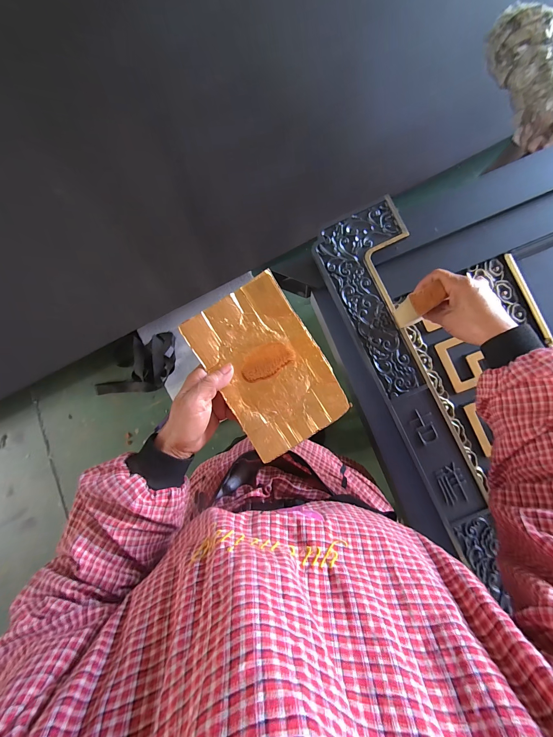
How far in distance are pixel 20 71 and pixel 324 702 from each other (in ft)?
4.032

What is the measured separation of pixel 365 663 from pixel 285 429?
17.5 centimetres

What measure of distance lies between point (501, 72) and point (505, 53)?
2.9 centimetres

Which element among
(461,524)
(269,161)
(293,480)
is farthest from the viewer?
(269,161)

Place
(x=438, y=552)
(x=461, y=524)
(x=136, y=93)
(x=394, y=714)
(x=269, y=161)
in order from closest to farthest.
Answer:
(x=394, y=714) < (x=438, y=552) < (x=461, y=524) < (x=136, y=93) < (x=269, y=161)

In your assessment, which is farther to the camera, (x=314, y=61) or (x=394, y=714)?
(x=314, y=61)

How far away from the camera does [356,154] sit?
1076 millimetres

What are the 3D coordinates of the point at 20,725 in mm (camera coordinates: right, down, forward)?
(-138, 192, 156)

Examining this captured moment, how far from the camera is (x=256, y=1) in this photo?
30.64 inches

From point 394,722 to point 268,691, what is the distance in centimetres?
7.4

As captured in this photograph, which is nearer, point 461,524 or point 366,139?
point 461,524

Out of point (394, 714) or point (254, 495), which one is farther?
point (254, 495)

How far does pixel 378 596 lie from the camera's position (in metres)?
0.198

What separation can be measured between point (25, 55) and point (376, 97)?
1004 mm

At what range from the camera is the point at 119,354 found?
49.45 inches

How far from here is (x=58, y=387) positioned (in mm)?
1259

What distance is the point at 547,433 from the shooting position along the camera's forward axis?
0.273 meters

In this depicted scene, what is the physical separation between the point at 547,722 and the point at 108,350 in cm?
143.7

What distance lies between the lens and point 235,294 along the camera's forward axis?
30.1 cm

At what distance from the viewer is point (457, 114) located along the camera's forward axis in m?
0.995

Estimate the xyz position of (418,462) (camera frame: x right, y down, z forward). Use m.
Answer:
(0.210, 0.138, 0.427)

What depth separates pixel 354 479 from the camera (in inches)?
17.11

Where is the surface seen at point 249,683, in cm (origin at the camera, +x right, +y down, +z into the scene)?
(-1.2, 13.6, 12.5)
